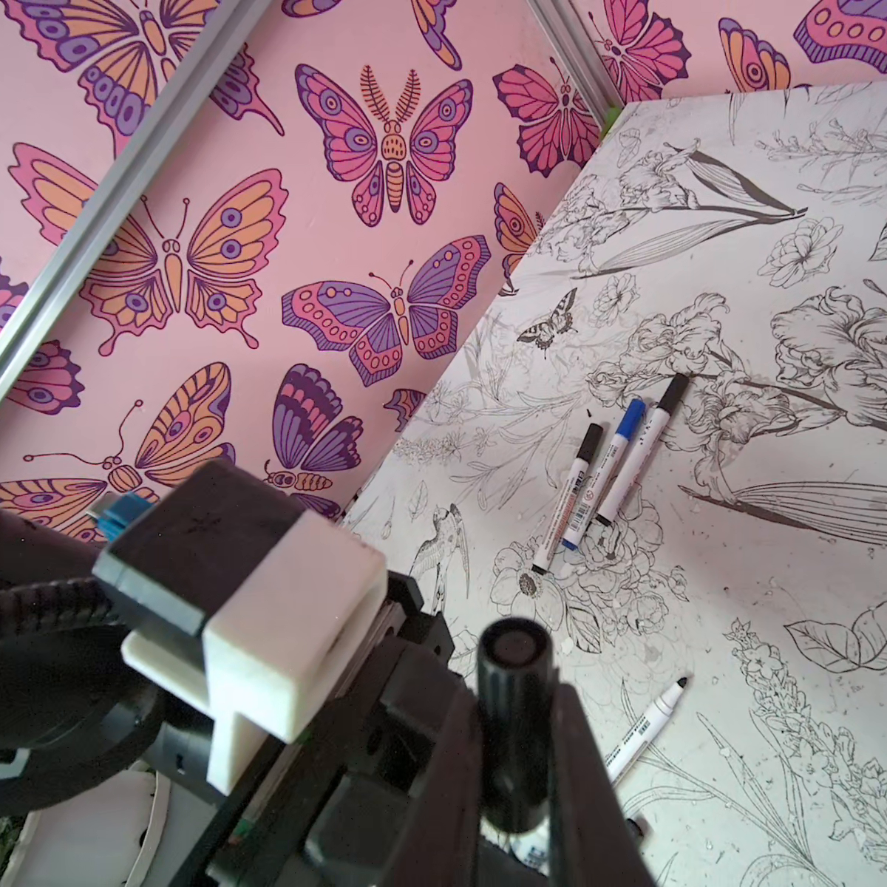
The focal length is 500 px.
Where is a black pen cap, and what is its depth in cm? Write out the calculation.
Pixel: (510, 692)
Opposite edges: (482, 727), (549, 723)
Size in pixels = √((549 − 482)² + (727 − 723)²) = 67 px
Physical size ≈ 1.1 cm
Distance = focal length × physical size / size in pixels = 500 × 1.1 / 67 = 8.2 cm
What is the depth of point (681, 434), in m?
0.41
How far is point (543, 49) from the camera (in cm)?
66.7
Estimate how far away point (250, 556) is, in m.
0.10
